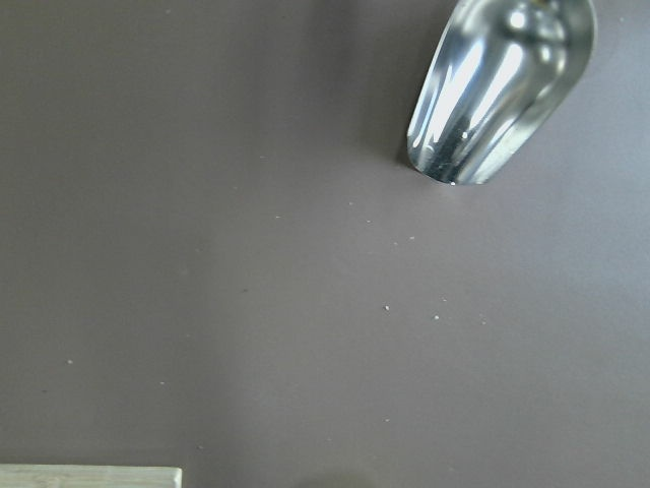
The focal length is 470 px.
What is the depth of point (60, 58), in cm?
31.2
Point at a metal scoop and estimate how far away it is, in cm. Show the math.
Pixel: (511, 56)
Edge pixels: (432, 60), (556, 106)
Span in the image = √((556 - 432)² + (106 - 60)²) = 132 px
Actual span ≈ 9.1 cm
Depth = focal length · actual span / span in the image = 470 · 9.1 / 132 = 32.4 cm
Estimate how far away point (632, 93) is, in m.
0.36
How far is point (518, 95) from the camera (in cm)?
32.1
